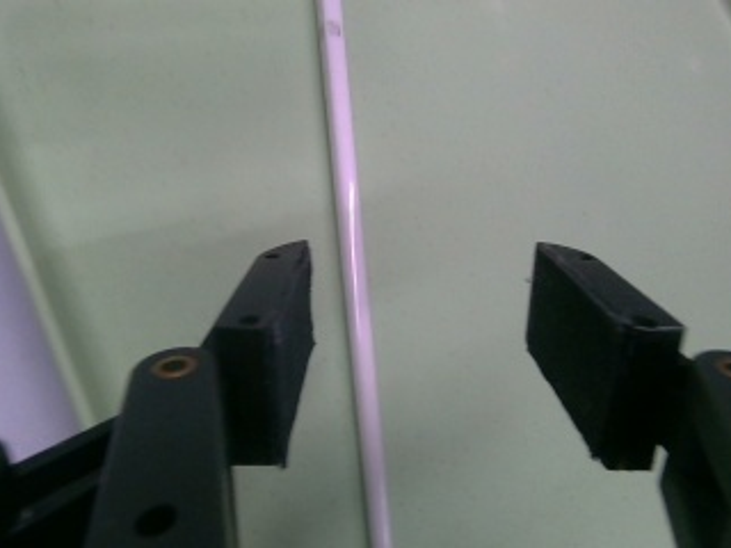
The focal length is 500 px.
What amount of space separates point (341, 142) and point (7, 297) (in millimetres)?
98

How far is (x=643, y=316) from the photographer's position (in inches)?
2.89

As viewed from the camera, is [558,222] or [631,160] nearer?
[558,222]

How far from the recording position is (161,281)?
0.408 feet

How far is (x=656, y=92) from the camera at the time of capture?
236mm

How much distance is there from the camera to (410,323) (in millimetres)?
150

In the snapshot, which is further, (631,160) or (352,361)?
(631,160)

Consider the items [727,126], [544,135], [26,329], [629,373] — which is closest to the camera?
[629,373]

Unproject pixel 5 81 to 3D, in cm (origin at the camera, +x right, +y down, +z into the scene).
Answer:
(-8.8, -4.7, 12.2)

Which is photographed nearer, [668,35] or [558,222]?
[558,222]

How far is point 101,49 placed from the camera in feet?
0.440

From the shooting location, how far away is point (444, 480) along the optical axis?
14.0 cm

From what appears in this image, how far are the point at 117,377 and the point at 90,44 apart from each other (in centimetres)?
8.9

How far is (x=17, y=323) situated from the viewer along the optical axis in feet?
0.374

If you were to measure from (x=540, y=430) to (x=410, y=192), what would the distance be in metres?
0.087

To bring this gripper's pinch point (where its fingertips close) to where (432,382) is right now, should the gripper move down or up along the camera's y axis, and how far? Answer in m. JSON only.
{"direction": "down", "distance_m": 0.030}

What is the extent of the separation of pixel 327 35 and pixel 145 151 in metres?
0.074

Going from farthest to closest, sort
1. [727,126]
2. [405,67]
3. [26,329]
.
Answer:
[727,126] > [405,67] > [26,329]

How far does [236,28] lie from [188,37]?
15mm

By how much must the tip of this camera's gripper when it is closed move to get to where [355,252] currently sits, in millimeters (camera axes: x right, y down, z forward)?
(-14, -8, 37)

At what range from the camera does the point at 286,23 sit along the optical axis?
0.160 metres

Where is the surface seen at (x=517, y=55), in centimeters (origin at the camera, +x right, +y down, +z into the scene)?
(6.2, -9.0, 20.2)

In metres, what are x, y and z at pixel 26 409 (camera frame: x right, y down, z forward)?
(-0.075, 0.030, 0.110)

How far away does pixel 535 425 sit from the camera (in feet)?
0.517

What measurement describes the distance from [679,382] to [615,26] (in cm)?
22.7

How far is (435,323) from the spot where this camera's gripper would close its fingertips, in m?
0.045

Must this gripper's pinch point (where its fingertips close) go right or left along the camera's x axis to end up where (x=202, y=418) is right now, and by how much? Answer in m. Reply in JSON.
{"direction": "left", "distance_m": 0.031}
